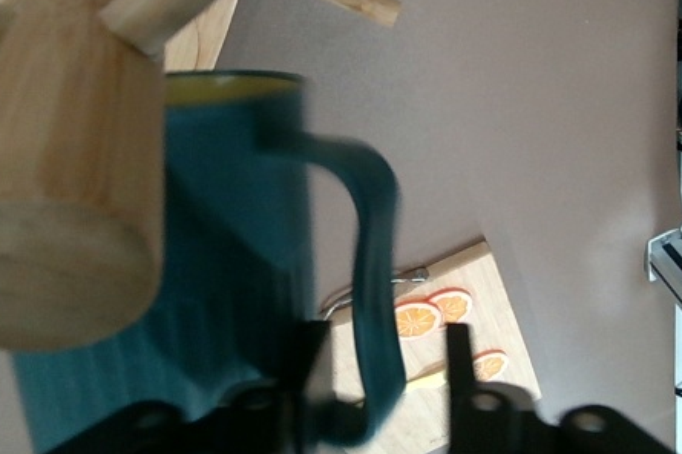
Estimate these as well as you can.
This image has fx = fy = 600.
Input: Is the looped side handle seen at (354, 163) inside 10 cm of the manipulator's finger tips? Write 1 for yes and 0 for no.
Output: 1
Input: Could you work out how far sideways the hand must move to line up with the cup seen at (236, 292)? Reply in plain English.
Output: The TCP must translate sideways to align with the cup seen at (236, 292), by 32 mm to the left.
